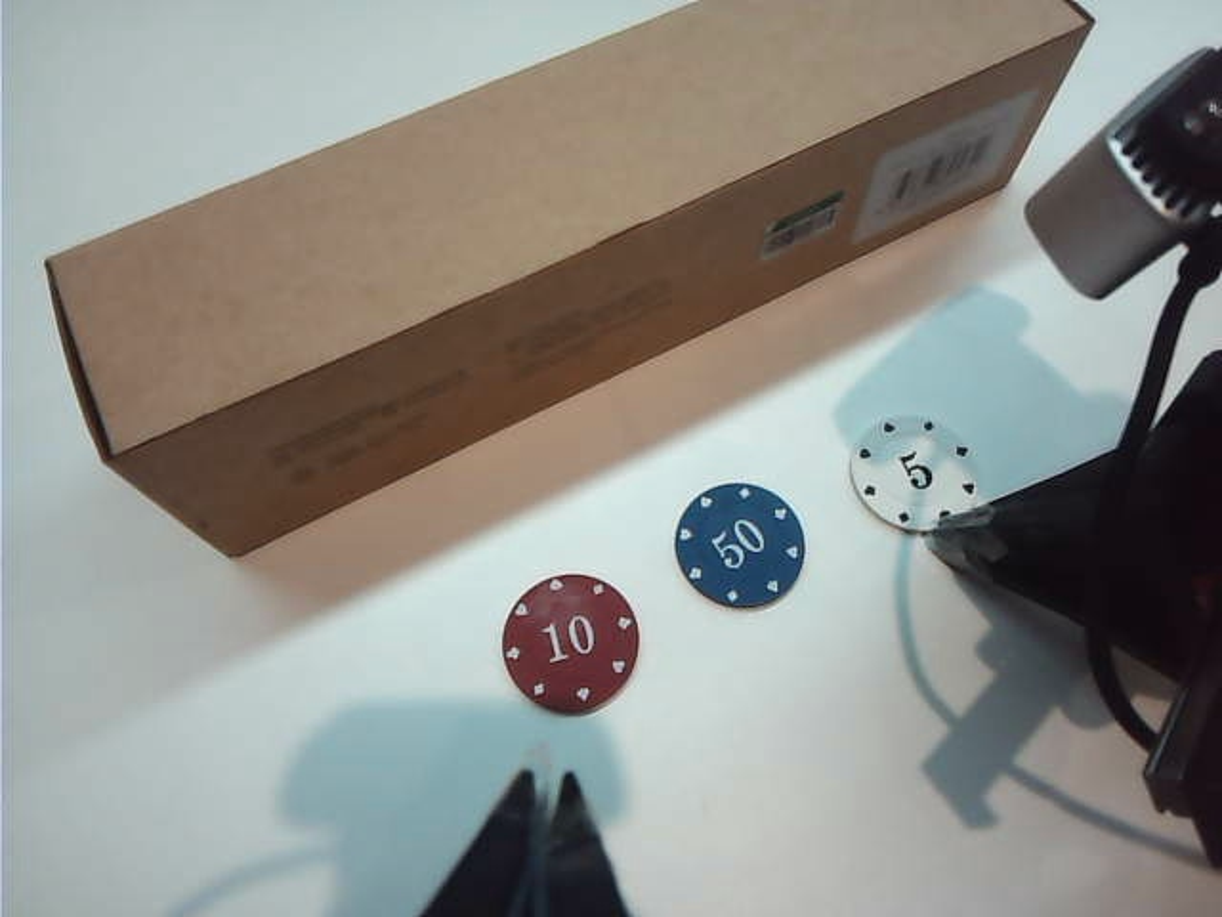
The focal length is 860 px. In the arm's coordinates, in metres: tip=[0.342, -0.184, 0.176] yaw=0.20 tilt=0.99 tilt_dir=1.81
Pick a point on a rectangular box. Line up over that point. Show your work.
Rectangular box: at (573, 249)
Spot straight below the gripper: (616, 873)
Gap right in the picture ≈ -0.010 m
Gap up in the picture ≈ 0.141 m
Picture right, in the arm's axes = (cos(yaw), sin(yaw)) = (cos(0.20), sin(0.20)) = (0.980, 0.199)
Picture up, in the arm's axes = (-sin(yaw), cos(yaw)) = (-0.199, 0.980)
Move = gap right × picture right + gap up × picture up = -0.010 × (0.980, 0.199) + 0.141 × (-0.199, 0.980) = (-0.038, 0.136) m
Goal = tip + move = (0.342, -0.184) + (-0.038, 0.136) = (0.304, -0.048) m
Length of the move = √((-0.038)² + 0.136²) = 0.141 m
Lined up to begin with (within 0.02 m)? 0.141 ≥ 0.02, so no
